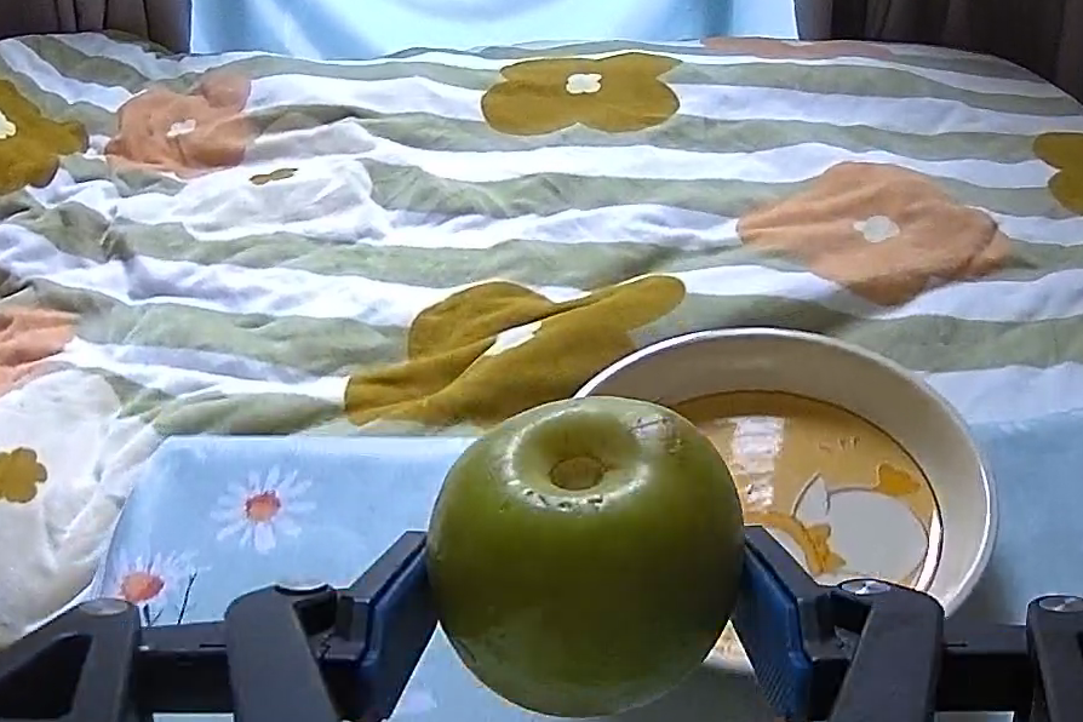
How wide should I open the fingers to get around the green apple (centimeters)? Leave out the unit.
4.6
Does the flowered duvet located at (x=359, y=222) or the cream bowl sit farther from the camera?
flowered duvet
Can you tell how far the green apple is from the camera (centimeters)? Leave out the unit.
11.8
